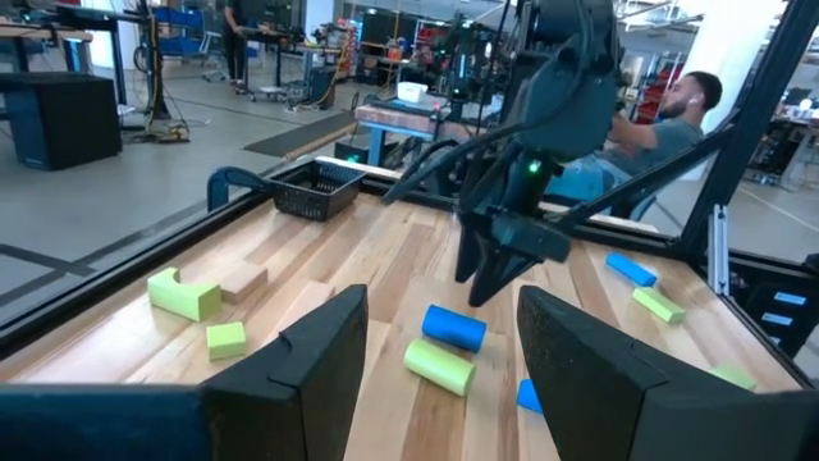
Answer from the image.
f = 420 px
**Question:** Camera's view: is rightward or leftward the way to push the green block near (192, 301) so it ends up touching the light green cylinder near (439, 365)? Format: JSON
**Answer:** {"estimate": "rightward"}

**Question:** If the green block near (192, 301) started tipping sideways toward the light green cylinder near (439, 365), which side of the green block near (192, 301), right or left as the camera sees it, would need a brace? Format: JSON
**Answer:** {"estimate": "right"}

